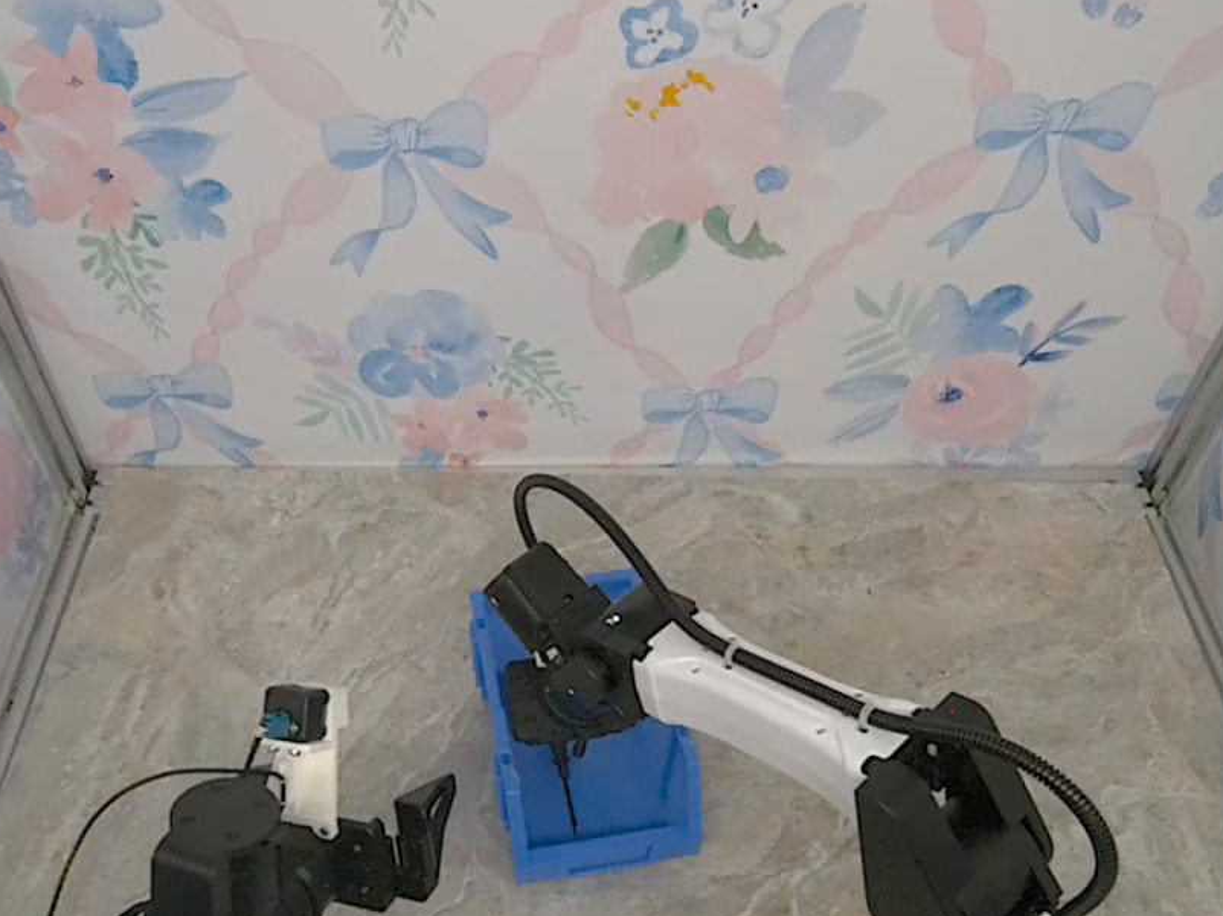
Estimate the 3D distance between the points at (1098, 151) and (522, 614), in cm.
65.0
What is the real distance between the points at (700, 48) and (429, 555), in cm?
52.7
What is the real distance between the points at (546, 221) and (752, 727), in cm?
57.0
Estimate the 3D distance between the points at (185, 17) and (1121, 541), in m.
1.00
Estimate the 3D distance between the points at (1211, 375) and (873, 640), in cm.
43.7
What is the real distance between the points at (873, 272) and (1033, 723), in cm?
44.2
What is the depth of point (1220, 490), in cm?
117.3
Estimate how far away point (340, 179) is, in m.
1.00
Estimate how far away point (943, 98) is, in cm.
94.1
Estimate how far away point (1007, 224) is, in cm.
103.1
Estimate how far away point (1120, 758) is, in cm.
101.2
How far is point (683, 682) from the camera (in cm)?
69.6
